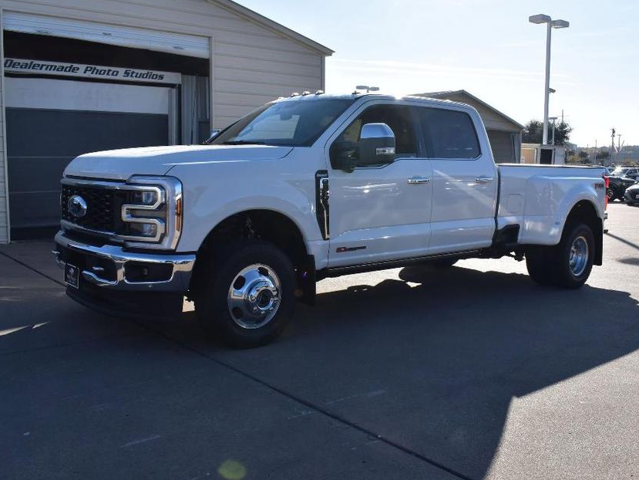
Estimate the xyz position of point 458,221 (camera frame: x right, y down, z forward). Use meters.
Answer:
(1.43, -0.20, 7.25)

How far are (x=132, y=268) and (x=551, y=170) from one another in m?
5.41

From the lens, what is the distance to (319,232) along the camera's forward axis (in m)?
6.03

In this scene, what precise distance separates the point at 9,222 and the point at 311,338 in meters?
6.98

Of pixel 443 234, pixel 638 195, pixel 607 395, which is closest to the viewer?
pixel 607 395

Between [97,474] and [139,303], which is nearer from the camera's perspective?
[97,474]

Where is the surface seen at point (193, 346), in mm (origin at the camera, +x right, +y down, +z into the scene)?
(-1031, 871, 5756)

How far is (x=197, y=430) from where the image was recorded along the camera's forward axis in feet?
13.4

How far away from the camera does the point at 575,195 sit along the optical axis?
8.49 metres

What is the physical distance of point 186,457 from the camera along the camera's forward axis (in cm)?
374

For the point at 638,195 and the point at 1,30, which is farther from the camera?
the point at 638,195

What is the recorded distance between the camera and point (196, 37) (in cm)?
1268

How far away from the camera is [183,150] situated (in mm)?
5536

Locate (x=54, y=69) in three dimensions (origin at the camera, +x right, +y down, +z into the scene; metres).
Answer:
(-5.00, -3.21, 13.26)

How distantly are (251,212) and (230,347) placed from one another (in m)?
1.10

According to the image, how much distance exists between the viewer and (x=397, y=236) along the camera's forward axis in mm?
6643

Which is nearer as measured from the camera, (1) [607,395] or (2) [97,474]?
(2) [97,474]

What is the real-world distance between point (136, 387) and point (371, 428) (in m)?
1.67

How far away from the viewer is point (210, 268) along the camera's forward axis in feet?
17.9

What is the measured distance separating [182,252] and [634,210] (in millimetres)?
24861

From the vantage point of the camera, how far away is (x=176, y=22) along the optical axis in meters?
12.3

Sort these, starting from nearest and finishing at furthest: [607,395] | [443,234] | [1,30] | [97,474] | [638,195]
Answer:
[97,474] → [607,395] → [443,234] → [1,30] → [638,195]

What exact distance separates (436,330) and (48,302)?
12.8 feet
